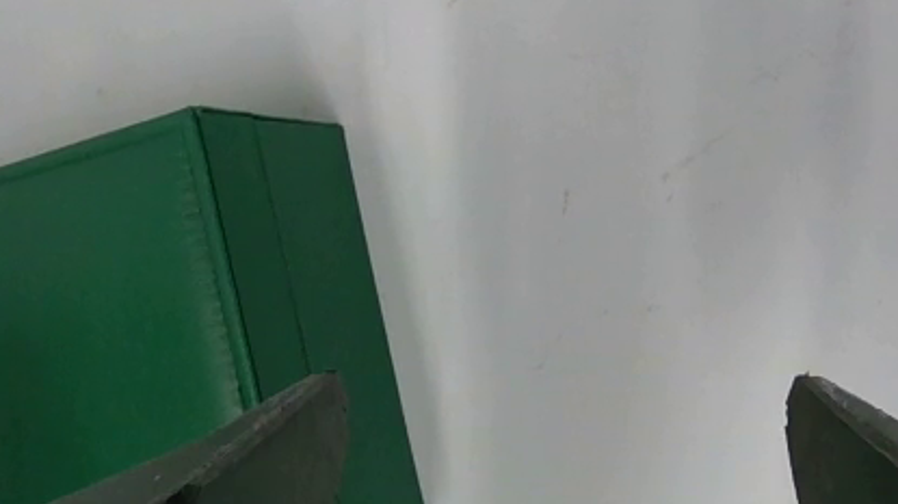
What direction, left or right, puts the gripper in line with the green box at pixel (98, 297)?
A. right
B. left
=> B
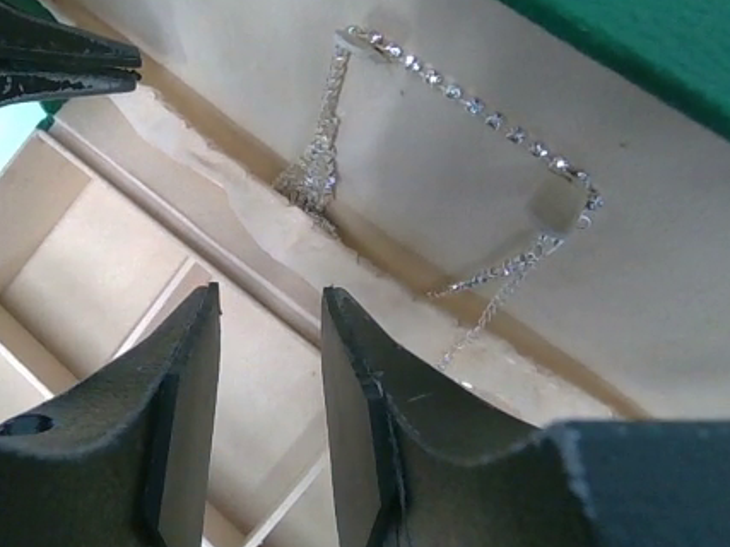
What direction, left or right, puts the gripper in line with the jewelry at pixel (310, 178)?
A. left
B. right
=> B
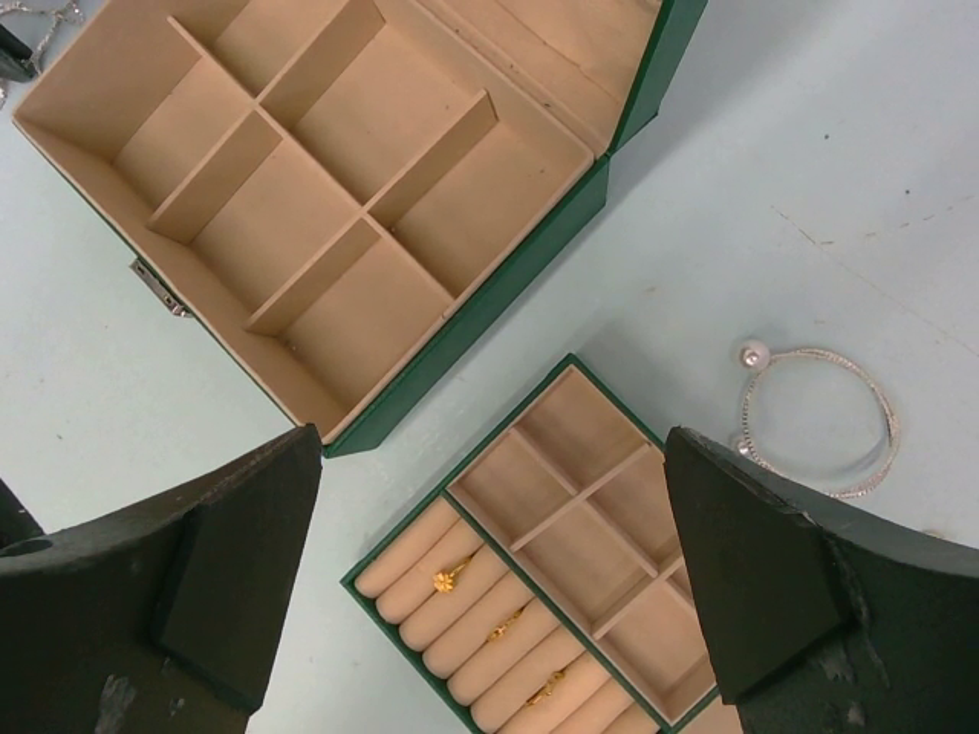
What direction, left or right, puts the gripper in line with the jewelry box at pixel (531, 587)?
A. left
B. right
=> B
